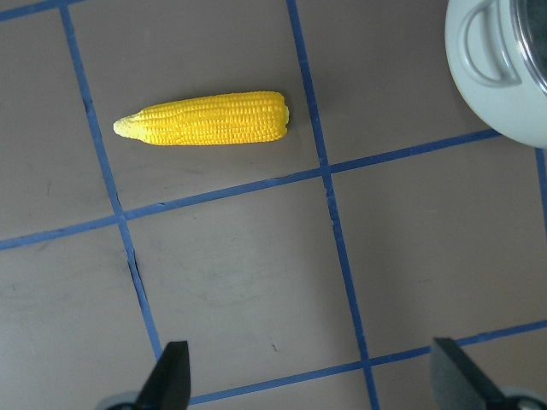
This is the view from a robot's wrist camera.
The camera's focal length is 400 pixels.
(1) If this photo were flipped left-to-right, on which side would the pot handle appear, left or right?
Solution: left
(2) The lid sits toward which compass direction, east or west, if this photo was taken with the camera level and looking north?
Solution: east
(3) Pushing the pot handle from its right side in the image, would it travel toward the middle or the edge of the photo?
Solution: the middle
